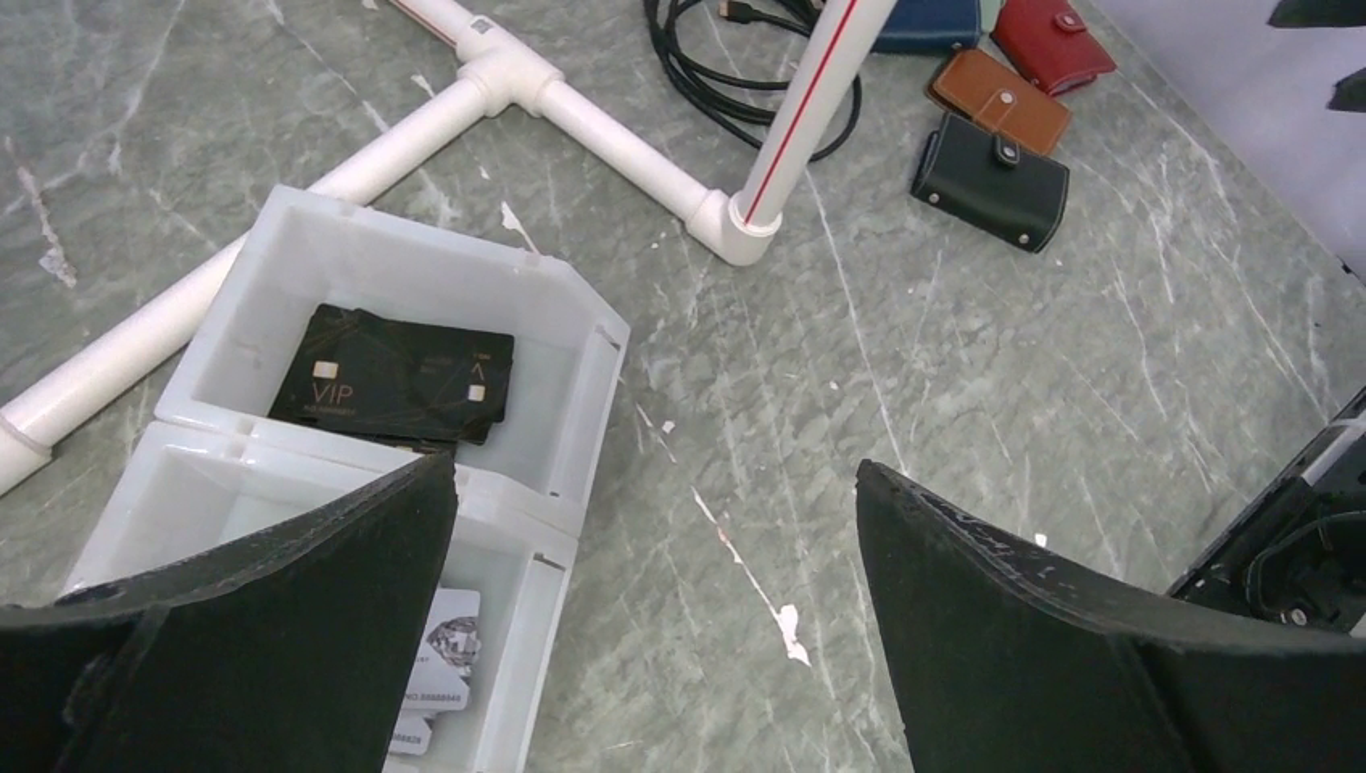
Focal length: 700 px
Assuming x increases rightward, does the tan stitched leather wallet have a smaller x-coordinate than the image's centre pixel? no
Imagine arms parked at each side of the frame. Which arm, left or right, would need to stretch less to reach the black card holder at (993,184)? right
